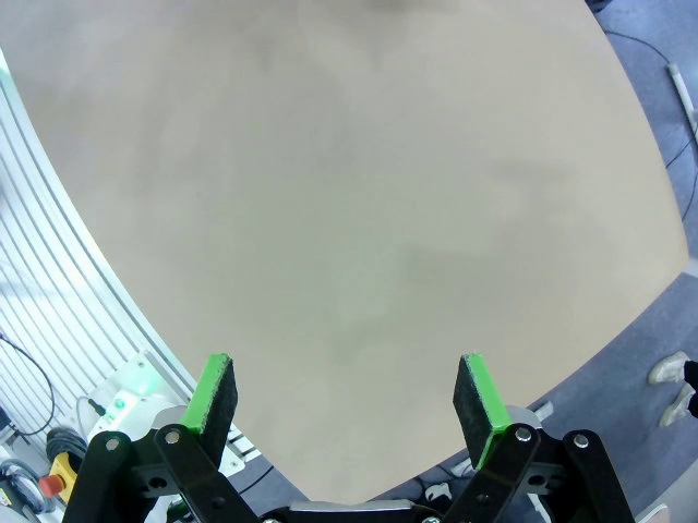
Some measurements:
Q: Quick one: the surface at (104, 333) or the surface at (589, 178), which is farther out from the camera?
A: the surface at (104, 333)
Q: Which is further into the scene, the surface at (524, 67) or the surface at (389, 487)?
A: the surface at (389, 487)
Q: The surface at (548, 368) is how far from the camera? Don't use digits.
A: four hundred twenty-eight millimetres
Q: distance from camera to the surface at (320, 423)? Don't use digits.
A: four hundred twenty-two millimetres
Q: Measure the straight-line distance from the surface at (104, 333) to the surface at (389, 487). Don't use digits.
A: four hundred sixty-eight millimetres
